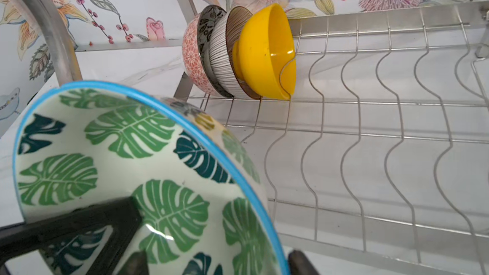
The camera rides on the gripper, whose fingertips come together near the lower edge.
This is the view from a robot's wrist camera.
**is the gripper right of the black-and-white floral bowl at (206,33)
(Y/N)**
Y

**How far does the arm still need to advance before the fingertips are even with the black-and-white floral bowl at (206,33) (millimeters)?**
around 286mm

